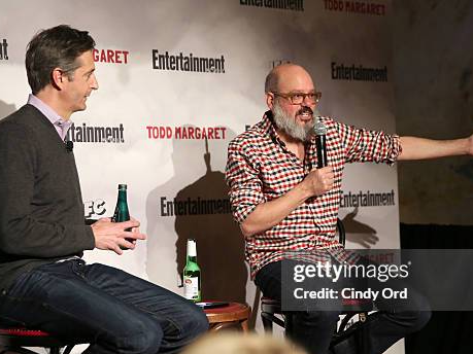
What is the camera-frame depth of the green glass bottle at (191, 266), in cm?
350.4
